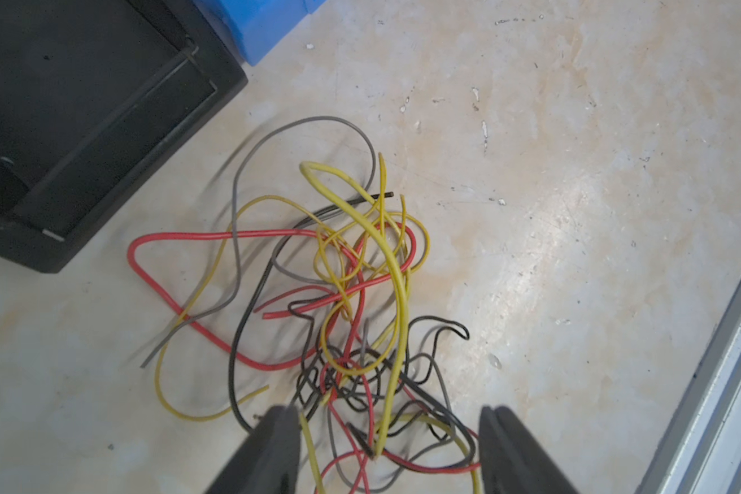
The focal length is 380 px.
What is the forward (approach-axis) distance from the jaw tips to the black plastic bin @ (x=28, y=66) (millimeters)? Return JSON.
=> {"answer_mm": 137}
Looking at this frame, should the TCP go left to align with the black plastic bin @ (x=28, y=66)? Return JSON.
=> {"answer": true}
